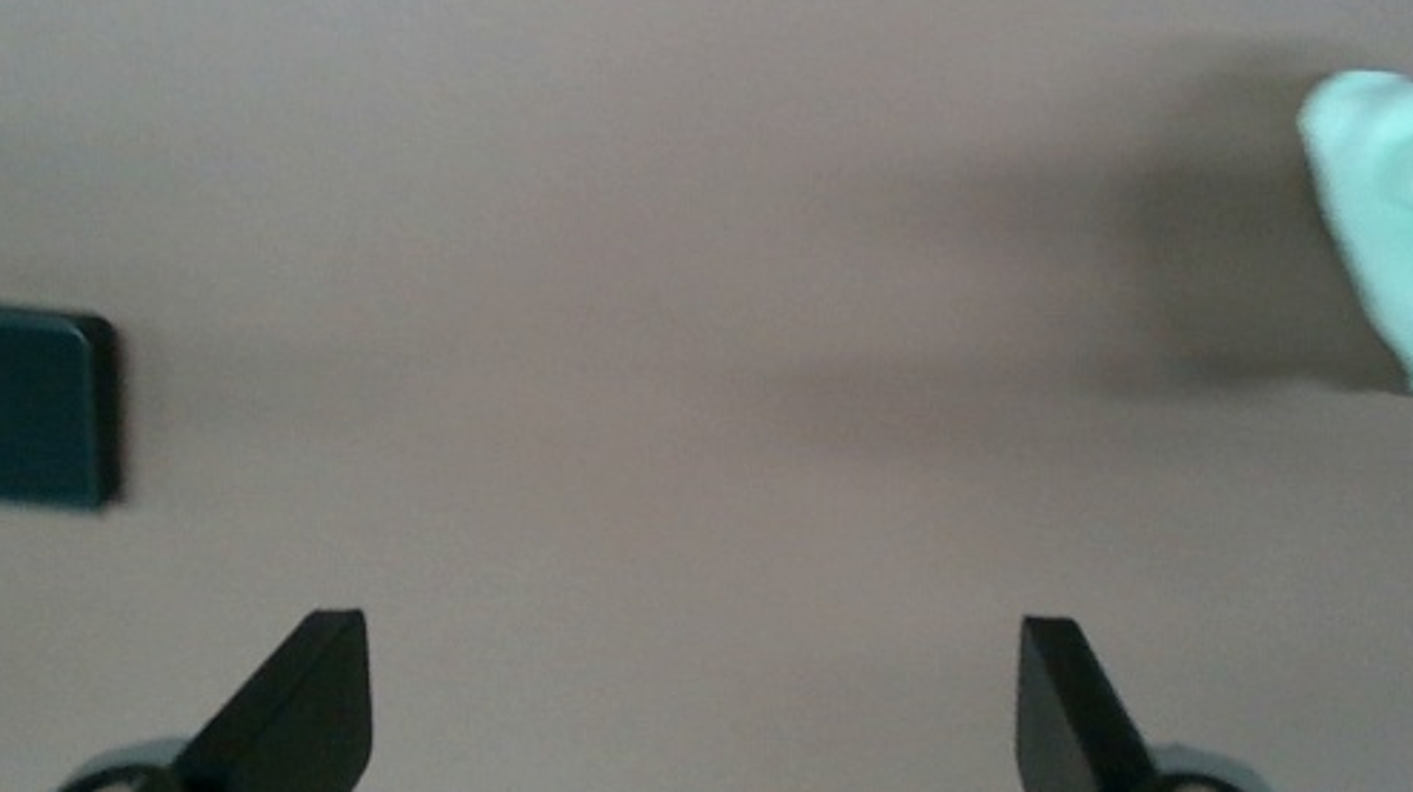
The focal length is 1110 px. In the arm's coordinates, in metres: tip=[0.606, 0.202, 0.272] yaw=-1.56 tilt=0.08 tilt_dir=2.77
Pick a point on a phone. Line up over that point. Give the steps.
Phone: at (18, 404)
Going straight down, the gripper lands at: (764, 257)
Gap right in the picture: about -0.302 m
Gap up in the picture: about -0.058 m
Picture right, in the arm's axes = (cos(yaw), sin(yaw)) = (cos(-1.56), sin(-1.56)) = (0.011, -1.000)
Picture up, in the arm's axes = (-sin(yaw), cos(yaw)) = (1.000, 0.011)
Move = gap right * picture right + gap up * picture up = -0.302 * (0.011, -1.000) + (-0.058) * (1.000, 0.011) = (-0.061, 0.301) m
Goal = tip + move = (0.606, 0.202) + (-0.061, 0.301) = (0.545, 0.503) m
Distance to move = sqrt((-0.061)^2 + 0.301^2) = 0.307 m
Lined up already (within 0.02 m)? 0.307 >= 0.02, so no
